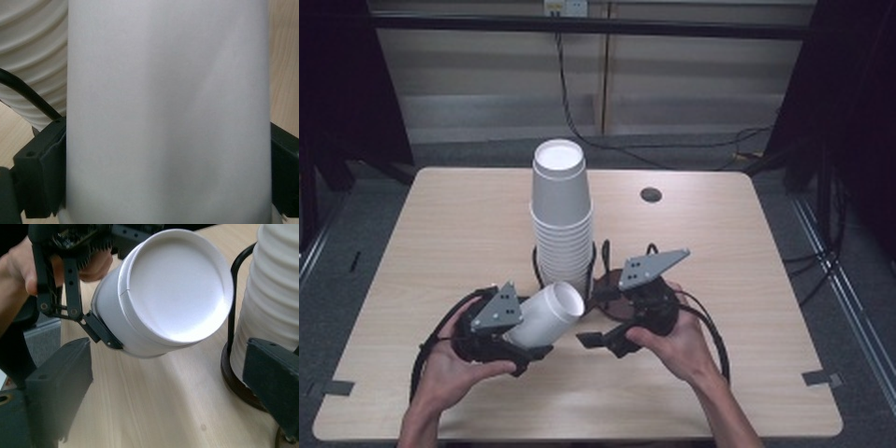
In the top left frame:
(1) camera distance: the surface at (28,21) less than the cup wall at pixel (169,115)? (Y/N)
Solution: N
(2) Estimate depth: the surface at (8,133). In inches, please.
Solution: It's roughly 8.8 in from the lens.
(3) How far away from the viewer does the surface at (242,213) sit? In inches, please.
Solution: About 2.4 in from the camera.
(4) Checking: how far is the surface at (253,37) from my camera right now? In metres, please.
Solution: About 0.059 m.
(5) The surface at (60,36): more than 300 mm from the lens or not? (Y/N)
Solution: N
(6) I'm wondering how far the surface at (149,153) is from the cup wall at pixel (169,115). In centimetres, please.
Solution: Roughly 1.1 cm.
